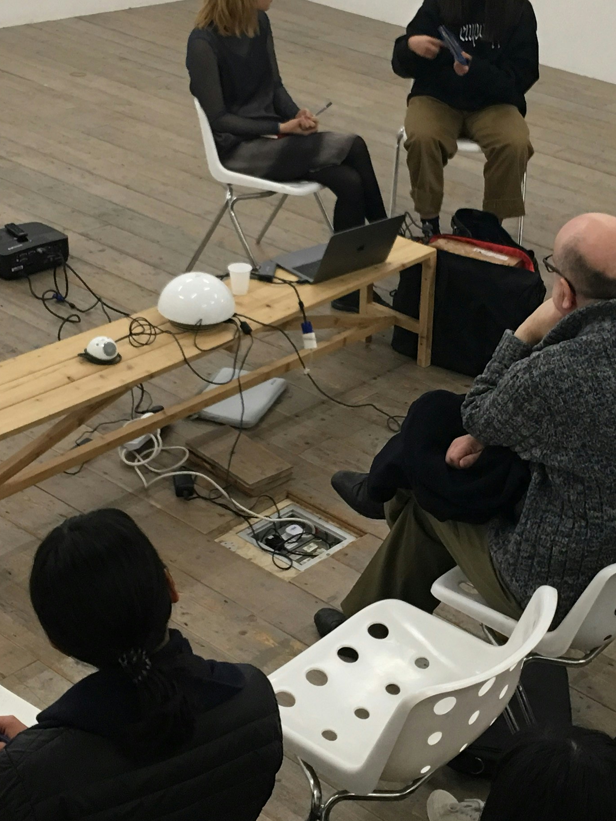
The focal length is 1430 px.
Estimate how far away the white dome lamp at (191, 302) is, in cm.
389.5
